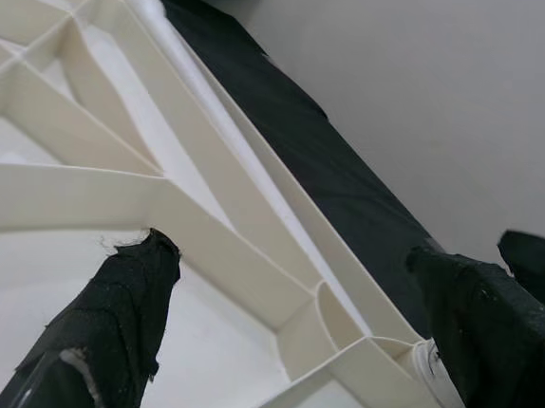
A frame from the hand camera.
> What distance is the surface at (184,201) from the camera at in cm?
20.0cm
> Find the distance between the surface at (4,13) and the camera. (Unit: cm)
22.5cm
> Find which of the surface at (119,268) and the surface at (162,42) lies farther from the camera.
the surface at (162,42)
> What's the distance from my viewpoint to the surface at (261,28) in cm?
78.0cm
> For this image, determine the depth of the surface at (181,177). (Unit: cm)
23.6cm
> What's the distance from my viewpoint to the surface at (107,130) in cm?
20.1cm
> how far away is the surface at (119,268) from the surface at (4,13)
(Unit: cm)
23.1cm
